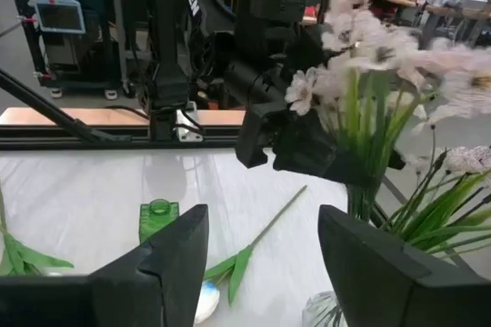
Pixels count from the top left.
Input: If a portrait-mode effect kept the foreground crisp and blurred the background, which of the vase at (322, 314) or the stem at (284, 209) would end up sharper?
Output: The vase
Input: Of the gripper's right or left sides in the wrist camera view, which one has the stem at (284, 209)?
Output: Right
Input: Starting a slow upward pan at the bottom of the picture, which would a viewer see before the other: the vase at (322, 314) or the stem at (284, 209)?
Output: The vase
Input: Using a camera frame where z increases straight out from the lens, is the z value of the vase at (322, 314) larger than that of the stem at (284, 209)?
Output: No
